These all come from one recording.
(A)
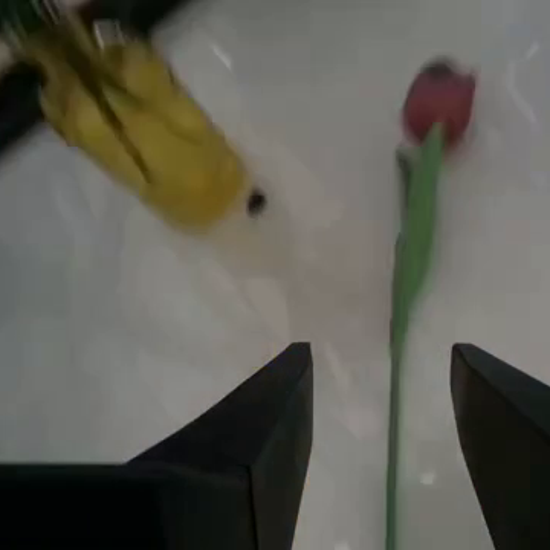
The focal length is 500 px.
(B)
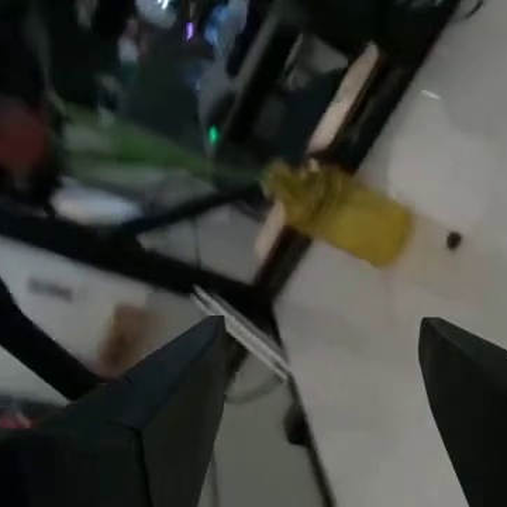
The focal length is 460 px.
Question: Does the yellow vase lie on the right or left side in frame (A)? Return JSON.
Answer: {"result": "left"}

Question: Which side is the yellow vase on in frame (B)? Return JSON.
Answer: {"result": "right"}

